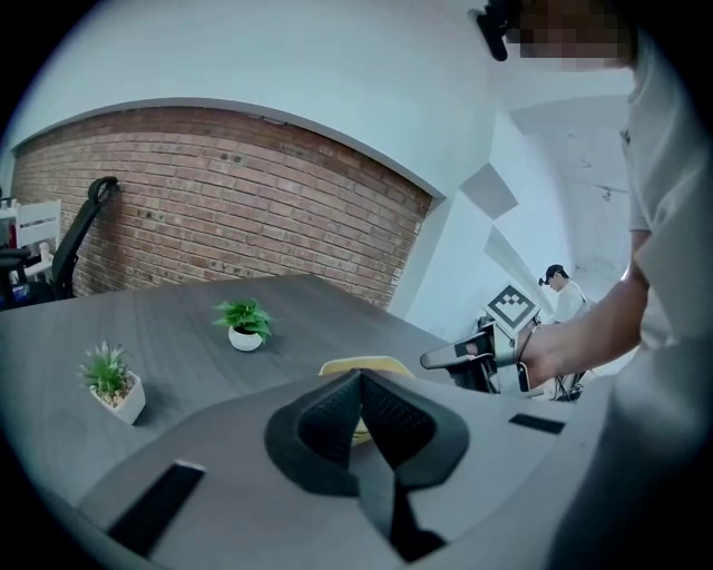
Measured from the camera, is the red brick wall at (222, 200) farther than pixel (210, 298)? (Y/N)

Y.

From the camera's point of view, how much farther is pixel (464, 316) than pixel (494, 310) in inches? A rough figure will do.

37in.

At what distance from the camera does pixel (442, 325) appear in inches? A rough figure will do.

42in.

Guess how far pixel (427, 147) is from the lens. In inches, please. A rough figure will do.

27in.

